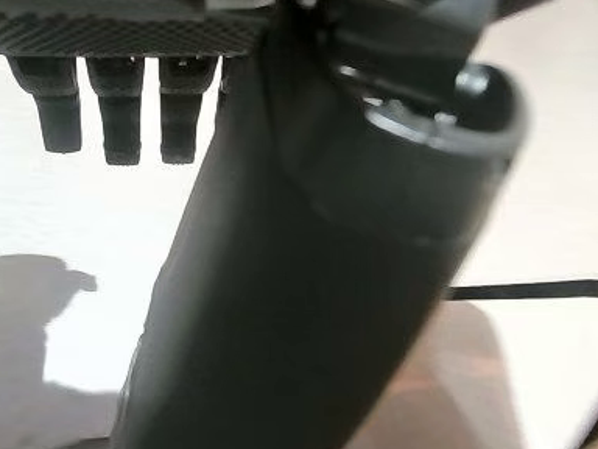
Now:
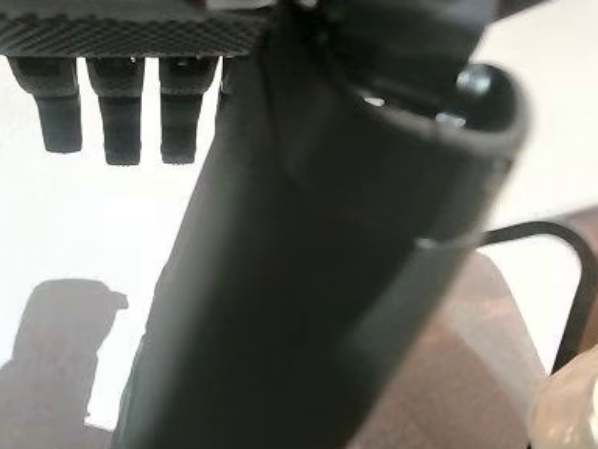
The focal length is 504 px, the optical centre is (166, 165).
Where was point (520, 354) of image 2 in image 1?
[505, 418]
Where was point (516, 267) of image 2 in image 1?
[509, 329]
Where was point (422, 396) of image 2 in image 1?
[400, 441]
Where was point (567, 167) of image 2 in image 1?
[571, 241]
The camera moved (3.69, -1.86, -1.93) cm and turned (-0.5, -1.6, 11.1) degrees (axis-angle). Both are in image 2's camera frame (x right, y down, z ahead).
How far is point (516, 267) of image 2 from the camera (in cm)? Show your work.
Match in image 1: (509, 329)
Lens distortion: small
With the camera's turn undone = (509, 329) rotated by (0.5, 1.6, -11.1) degrees = (555, 256)
Disparity in x = 555 − 516 = 39 px
Pixels from centre = 555 − 166 = 389 px
Depth = (focal length × move right − pixels from centre × move ahead) ÷ disparity = (504 × 3.69 − 389 × (-1.93)) ÷ 39 = (1859.76 − (-750.77)) ÷ 39 = 2610.53 ÷ 39 = 66.9 cm
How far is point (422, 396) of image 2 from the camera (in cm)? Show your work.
Match in image 1: (400, 441)
Lens distortion: small
With the camera's turn undone = (400, 441) rotated by (0.5, 1.6, -11.1) degrees = (465, 387)
Disparity in x = 465 − 422 = 43 px
Pixels from centre = 465 − 166 = 299 px
Depth = (focal length × move right − pixels from centre × move ahead) ÷ disparity = (504 × 3.69 − 299 × (-1.93)) ÷ 43 = (1859.76 − (-577.07)) ÷ 43 = 2436.83 ÷ 43 = 56.7 cm
